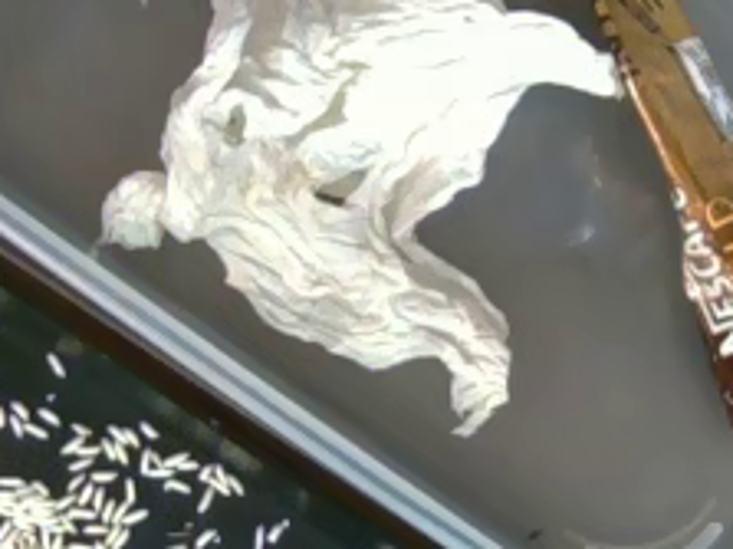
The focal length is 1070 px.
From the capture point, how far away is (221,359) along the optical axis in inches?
7.48

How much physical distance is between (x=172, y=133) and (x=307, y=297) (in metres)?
0.051

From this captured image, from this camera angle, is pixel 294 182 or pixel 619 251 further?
pixel 619 251

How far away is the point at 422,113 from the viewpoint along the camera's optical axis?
0.256 meters

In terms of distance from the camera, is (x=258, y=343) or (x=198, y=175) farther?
(x=258, y=343)

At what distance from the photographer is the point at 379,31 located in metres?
0.250

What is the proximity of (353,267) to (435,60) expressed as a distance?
0.052 metres

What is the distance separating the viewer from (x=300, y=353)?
0.282 metres

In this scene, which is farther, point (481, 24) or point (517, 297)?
point (517, 297)

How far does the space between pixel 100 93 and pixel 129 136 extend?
0.014m

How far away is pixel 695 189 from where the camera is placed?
26.9 centimetres

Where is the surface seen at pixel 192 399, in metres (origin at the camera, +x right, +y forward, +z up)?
(-0.046, 0.283, -0.033)

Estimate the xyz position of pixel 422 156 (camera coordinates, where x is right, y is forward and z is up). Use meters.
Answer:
(0.014, 0.261, 0.028)

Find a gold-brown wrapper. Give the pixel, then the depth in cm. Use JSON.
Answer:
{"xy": [708, 162], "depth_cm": 27.1}

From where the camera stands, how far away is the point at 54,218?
286mm

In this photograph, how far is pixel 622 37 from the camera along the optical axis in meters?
0.277

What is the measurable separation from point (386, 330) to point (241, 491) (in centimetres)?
5.9

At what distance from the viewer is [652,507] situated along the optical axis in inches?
11.12
